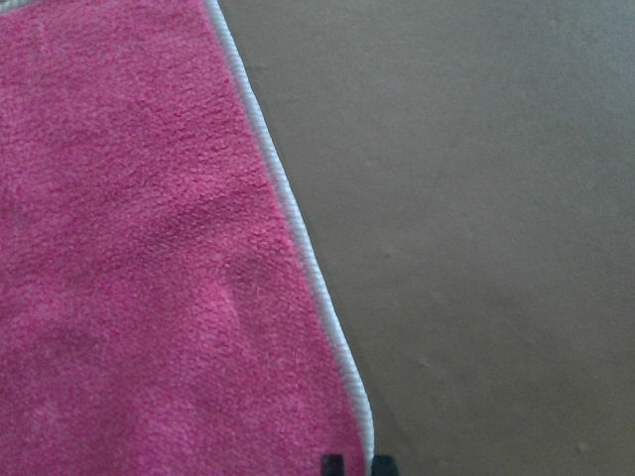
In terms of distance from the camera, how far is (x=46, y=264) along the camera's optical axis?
18.0 cm

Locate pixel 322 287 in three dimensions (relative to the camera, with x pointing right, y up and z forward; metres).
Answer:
(0.002, -0.019, 0.170)

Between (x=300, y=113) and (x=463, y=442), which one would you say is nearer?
(x=463, y=442)

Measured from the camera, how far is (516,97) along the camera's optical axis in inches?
6.97

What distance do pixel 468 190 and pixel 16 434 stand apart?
19.2 cm

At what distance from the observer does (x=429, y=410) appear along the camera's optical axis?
16.1cm

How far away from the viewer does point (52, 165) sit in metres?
0.19

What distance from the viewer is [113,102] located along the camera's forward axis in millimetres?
191

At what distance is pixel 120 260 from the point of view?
0.18 metres

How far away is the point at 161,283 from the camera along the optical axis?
0.576ft

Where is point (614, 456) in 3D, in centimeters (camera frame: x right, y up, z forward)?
(9.9, -7.4, 15.3)

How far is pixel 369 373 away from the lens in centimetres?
16.5

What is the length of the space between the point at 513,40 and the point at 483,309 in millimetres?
107

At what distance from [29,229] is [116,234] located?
0.04m

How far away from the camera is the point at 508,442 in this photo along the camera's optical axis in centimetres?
15.7

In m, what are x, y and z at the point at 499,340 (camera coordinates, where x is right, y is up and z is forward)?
(0.064, -0.037, 0.163)

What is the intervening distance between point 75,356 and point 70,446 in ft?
0.11

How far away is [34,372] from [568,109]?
0.740ft

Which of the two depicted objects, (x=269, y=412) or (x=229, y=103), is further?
(x=229, y=103)

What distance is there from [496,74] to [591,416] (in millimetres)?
129
